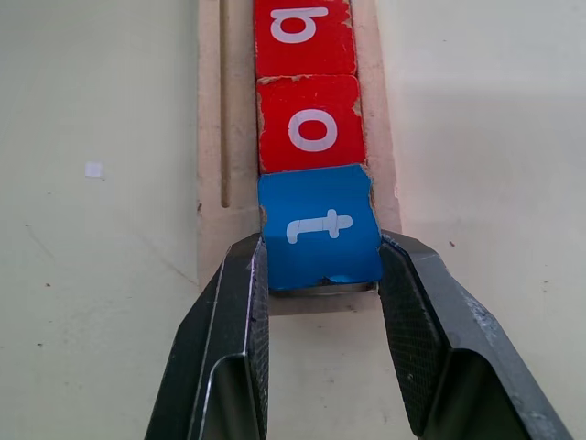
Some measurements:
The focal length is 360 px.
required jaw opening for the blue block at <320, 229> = 2.9 cm
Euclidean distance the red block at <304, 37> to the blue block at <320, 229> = 6.1 cm
